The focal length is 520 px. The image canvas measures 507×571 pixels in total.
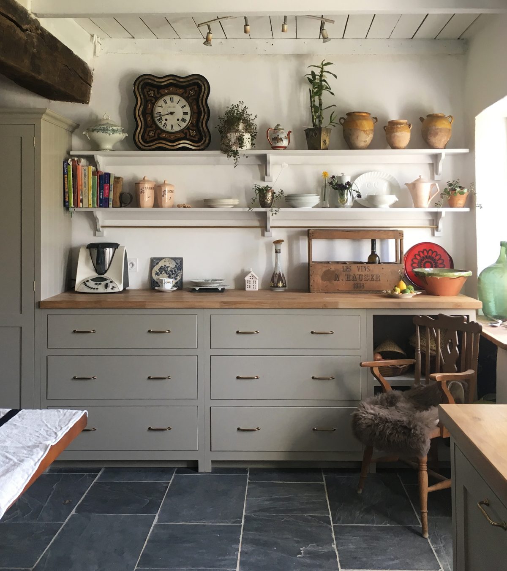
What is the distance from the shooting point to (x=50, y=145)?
2.96 meters

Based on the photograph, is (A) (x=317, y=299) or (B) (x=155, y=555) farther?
(A) (x=317, y=299)

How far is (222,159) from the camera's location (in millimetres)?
3262

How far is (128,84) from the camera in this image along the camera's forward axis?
3326 millimetres

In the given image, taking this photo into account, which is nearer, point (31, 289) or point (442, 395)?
point (442, 395)

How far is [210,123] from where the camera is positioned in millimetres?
3309

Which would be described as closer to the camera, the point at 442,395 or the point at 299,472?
the point at 442,395

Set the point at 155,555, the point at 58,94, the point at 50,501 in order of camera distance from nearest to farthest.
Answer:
the point at 155,555
the point at 50,501
the point at 58,94

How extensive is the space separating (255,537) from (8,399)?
62.2 inches

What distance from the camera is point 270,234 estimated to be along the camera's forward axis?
3.30 m

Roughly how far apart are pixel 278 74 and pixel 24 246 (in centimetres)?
186

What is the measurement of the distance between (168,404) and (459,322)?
1.57 m

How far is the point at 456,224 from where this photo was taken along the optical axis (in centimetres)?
330

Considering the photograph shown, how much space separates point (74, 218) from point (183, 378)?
1.33 metres

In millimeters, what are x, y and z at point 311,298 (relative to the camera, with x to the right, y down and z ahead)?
(321, 72, 2871)

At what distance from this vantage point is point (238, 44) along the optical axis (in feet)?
10.7

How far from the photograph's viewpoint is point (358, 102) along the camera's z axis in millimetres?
3295

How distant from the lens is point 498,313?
9.78 ft

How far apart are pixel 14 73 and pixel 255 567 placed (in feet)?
8.29

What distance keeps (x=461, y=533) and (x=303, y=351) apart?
1.56 meters

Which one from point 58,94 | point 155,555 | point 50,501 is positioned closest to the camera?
point 155,555

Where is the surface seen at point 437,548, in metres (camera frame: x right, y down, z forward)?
(0.76, 1.09, 2.15)

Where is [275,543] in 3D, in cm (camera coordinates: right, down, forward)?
(9, 108, 218)
